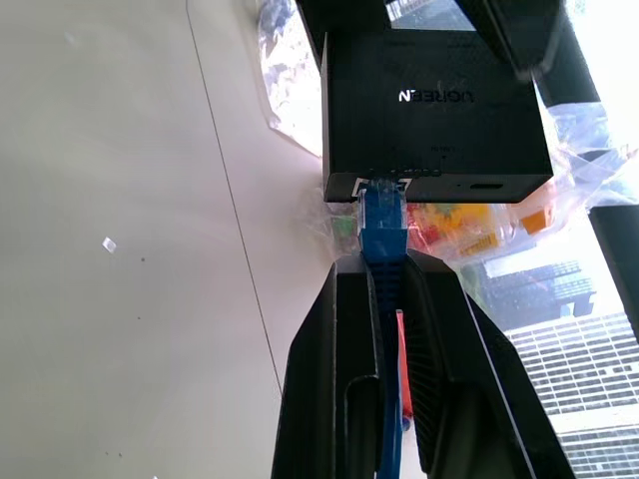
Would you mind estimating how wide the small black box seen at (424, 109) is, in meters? ~0.05 meters.
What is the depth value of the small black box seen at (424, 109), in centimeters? ~10 centimeters.
